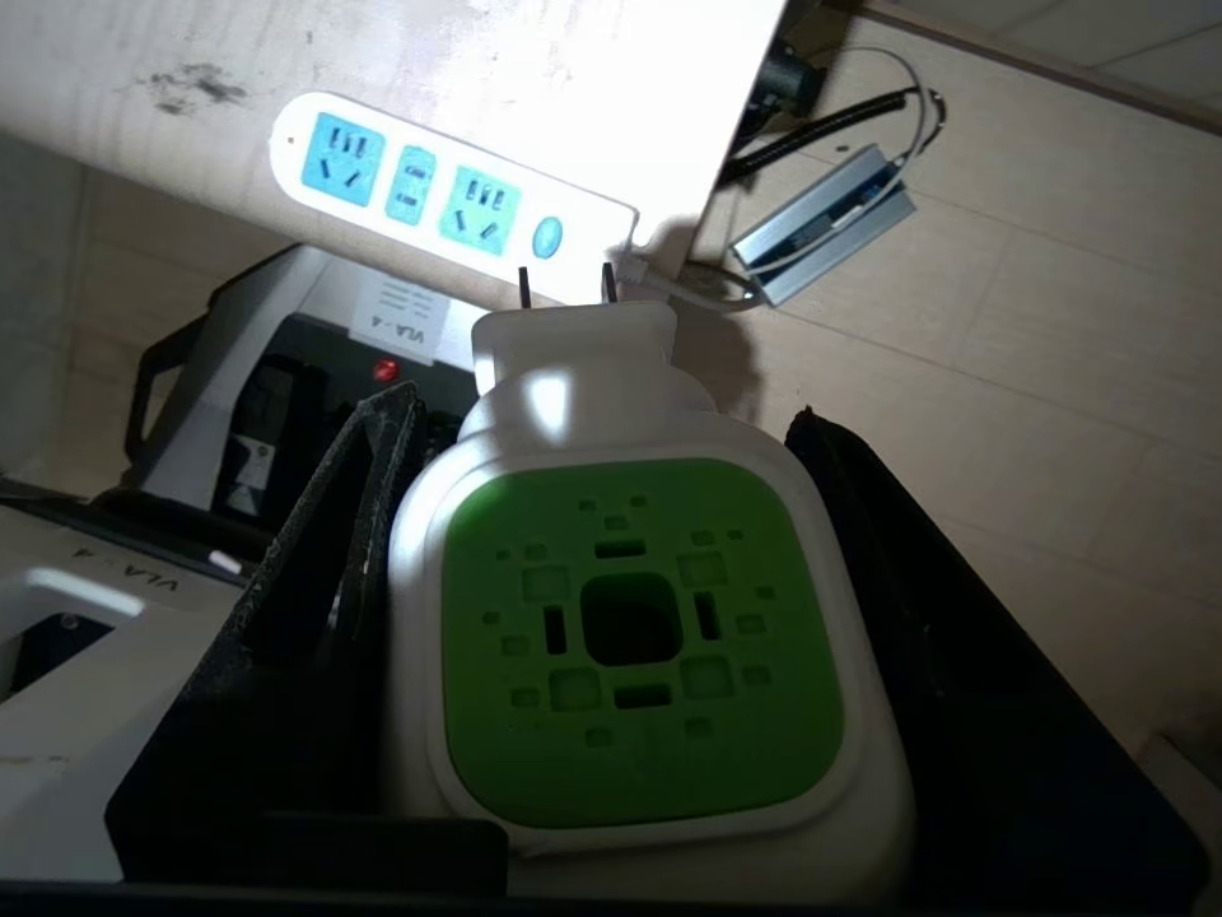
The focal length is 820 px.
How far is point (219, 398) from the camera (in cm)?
103.3
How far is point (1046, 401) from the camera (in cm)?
110.8
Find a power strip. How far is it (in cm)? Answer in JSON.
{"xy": [364, 167], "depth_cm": 38.3}
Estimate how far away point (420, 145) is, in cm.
37.8
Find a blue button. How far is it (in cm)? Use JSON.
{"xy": [545, 237], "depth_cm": 38.4}
